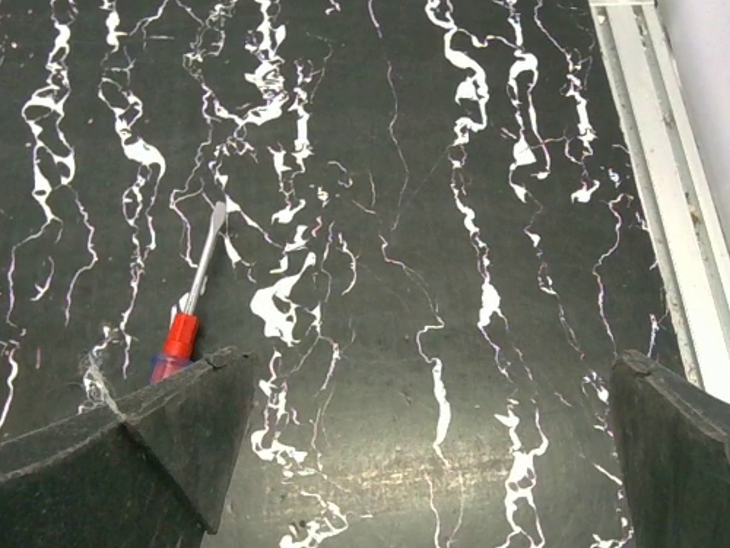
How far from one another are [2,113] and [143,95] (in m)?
0.088

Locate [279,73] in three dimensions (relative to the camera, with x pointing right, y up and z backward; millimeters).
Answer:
(-56, 137, -449)

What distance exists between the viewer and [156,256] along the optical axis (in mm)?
399

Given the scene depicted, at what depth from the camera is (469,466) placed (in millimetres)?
337

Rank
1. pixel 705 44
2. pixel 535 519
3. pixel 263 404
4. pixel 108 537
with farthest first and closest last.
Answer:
pixel 705 44 > pixel 263 404 > pixel 535 519 > pixel 108 537

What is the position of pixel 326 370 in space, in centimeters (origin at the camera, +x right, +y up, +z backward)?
(-2.0, -5.5, -36.4)

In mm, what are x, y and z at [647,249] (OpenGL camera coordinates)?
(179, 16, -380)

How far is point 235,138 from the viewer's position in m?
0.430

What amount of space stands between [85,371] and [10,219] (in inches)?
4.40

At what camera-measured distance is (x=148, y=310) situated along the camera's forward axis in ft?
1.266

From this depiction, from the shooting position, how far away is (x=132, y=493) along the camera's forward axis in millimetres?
100

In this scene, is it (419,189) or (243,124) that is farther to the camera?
(243,124)

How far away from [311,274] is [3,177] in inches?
7.99

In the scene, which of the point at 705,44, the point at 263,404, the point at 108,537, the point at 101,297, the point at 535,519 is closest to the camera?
the point at 108,537

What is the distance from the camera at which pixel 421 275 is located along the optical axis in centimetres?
38.3

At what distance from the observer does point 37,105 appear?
0.448 m

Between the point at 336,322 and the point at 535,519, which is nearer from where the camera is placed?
the point at 535,519

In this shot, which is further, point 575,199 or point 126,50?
point 126,50

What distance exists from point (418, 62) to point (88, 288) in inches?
10.14

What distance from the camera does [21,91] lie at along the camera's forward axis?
1.487 ft

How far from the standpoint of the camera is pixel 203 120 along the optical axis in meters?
0.437

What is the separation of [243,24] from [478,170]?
201 millimetres

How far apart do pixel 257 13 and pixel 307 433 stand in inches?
11.83
